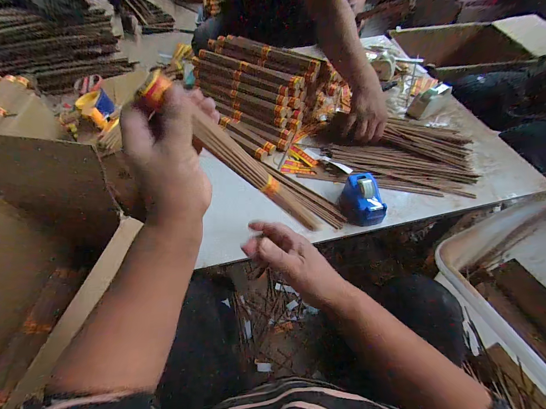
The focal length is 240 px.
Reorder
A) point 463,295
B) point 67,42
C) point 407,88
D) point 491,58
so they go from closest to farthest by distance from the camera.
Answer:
point 463,295, point 407,88, point 491,58, point 67,42

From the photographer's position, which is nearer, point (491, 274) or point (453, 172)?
point (453, 172)

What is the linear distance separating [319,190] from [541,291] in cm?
72.0

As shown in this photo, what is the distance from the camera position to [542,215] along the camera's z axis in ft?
2.08

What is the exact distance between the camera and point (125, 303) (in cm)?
20.7

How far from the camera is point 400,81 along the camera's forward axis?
0.78m

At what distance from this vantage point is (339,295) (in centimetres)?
27.1

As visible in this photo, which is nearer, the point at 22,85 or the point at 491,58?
the point at 22,85

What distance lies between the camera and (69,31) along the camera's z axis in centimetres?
140.5

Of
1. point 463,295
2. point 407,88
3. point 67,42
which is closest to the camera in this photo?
point 463,295

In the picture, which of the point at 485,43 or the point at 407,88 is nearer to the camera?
the point at 407,88

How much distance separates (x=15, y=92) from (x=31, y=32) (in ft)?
3.25

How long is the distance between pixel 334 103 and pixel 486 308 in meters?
0.62

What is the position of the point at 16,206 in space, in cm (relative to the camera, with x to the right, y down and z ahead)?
(-65.7, 0.5, 62.4)

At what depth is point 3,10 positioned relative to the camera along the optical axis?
1271 millimetres

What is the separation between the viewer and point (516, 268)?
2.371 feet

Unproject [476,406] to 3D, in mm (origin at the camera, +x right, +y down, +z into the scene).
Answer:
(191, 190, 228)

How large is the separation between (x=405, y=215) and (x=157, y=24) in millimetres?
2204

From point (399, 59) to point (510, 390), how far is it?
0.96 m

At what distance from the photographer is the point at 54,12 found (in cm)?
135.7

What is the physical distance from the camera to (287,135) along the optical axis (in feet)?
2.00

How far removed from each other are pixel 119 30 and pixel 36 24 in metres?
0.41

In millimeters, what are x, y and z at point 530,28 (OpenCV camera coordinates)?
(907, -621, 857)
